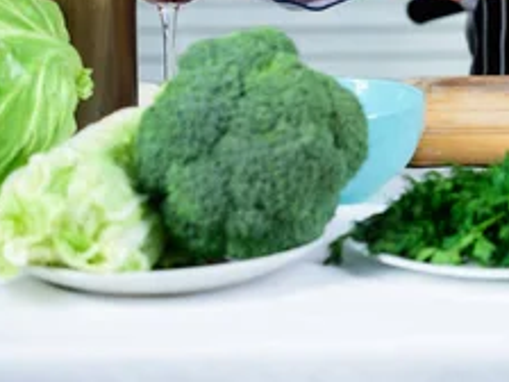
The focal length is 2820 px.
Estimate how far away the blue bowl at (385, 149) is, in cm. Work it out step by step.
Opposite edges: (362, 78), (362, 202)
Physical size ≈ 8.4 cm
Size in pixels = 202 - 78 = 124 px
Distance from the camera = focal length * physical size / size in pixels = 2820 * 8.4 / 124 = 191.0 cm
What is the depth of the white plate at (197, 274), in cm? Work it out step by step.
Opposite edges: (26, 272), (329, 240)
Physical size ≈ 18.1 cm
Size in pixels = sqrt((329 - 26)^2 + (272 - 240)^2) = 305 px
Distance from the camera = focal length * physical size / size in pixels = 2820 * 18.1 / 305 = 167.4 cm
